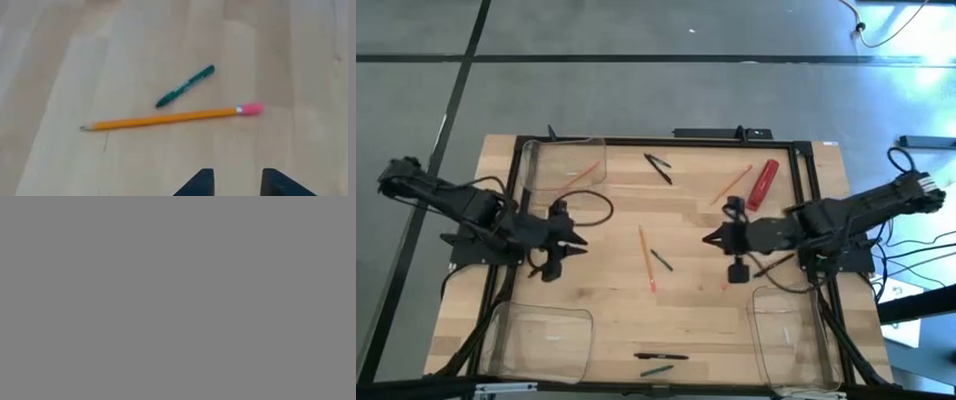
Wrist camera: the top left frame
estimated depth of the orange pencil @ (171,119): 36.1 centimeters
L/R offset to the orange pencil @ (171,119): left 5.3 centimeters
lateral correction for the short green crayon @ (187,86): left 3.6 centimeters
